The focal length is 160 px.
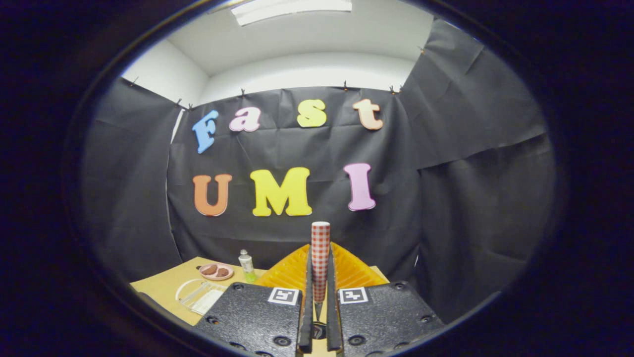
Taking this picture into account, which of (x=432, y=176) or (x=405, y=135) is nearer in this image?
(x=432, y=176)

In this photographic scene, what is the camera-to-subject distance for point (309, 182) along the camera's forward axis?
880 mm

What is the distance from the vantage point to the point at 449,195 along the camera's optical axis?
61.3 centimetres

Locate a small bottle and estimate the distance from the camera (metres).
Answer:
(246,266), 0.586 metres

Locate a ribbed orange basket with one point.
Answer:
(354, 270)

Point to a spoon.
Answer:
(320, 258)

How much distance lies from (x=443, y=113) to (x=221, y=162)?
1330mm

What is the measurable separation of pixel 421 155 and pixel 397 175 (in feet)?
0.715

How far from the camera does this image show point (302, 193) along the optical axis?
2.861 feet

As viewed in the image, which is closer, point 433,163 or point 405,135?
point 433,163

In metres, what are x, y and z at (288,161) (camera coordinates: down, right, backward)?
(-0.133, -0.187, -0.882)

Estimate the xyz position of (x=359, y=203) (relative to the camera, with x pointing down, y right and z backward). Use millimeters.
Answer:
(133, 215, -877)

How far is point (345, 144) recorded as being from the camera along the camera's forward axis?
907 mm

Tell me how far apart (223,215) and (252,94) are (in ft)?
3.227

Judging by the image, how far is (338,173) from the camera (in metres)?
0.893

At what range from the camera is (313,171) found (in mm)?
888

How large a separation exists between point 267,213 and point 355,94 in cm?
108.4

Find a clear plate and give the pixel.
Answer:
(195, 295)

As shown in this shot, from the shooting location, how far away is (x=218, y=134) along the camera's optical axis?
87.2 cm

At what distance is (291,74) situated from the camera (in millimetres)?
992

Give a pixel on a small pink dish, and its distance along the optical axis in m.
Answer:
[217,270], 0.612 m
